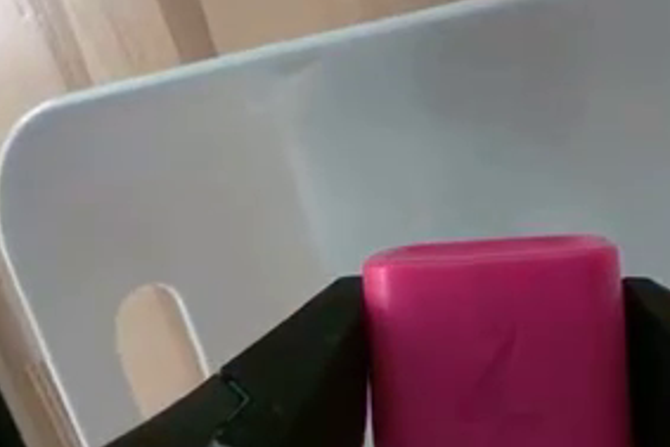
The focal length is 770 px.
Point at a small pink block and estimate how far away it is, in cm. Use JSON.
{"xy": [503, 405], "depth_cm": 9.0}
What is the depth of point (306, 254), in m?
0.198
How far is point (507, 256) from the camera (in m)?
0.090
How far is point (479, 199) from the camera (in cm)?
17.6
